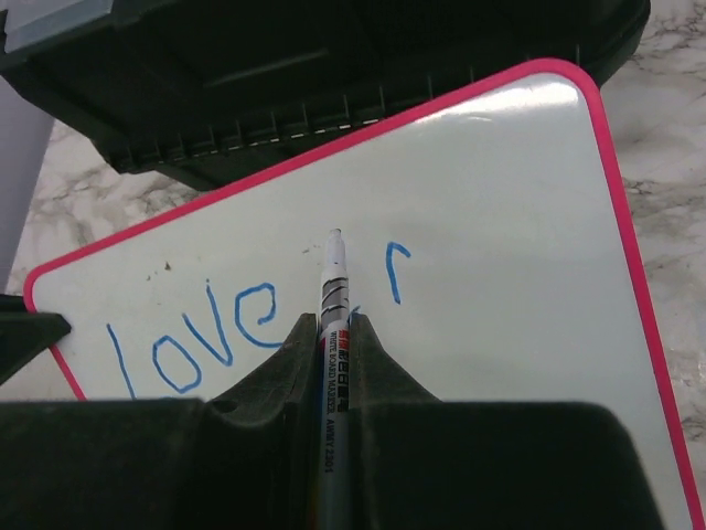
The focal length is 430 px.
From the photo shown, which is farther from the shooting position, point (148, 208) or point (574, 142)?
point (148, 208)

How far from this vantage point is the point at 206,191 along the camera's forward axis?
0.47 metres

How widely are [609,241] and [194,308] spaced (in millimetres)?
223

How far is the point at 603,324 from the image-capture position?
0.677 ft

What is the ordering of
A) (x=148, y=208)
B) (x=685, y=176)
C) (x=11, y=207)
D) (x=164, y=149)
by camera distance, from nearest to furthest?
(x=685, y=176), (x=164, y=149), (x=148, y=208), (x=11, y=207)

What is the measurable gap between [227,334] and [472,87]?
18.6cm

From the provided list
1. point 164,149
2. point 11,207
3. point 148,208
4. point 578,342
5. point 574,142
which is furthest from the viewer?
point 11,207

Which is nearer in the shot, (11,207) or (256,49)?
(256,49)

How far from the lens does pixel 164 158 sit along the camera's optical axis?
0.35 metres

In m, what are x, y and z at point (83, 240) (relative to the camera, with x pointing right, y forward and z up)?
(-0.342, 0.538, 0.034)

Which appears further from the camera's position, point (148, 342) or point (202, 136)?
point (202, 136)

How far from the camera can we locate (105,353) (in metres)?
0.28

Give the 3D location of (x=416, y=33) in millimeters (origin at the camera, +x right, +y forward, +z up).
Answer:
(33, 237, 129)

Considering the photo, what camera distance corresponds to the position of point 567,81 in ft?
0.61

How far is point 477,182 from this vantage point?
0.20m

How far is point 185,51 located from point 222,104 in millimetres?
44

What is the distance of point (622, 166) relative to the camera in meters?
0.32

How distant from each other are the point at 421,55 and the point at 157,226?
7.16 inches

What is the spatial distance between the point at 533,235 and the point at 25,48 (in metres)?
0.34

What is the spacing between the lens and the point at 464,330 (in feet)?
0.73

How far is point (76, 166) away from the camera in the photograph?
580 mm

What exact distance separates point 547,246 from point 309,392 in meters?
0.15

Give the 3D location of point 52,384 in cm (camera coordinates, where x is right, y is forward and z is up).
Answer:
(-35.4, 49.8, -13.7)
